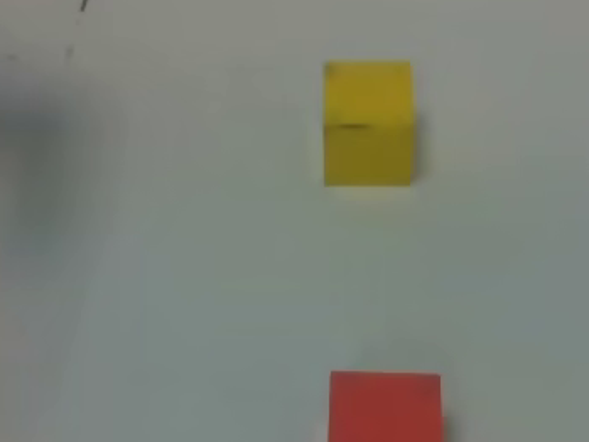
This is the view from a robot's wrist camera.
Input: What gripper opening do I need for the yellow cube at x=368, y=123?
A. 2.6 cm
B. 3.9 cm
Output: B
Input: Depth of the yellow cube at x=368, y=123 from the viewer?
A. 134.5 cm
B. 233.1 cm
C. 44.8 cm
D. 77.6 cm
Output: C
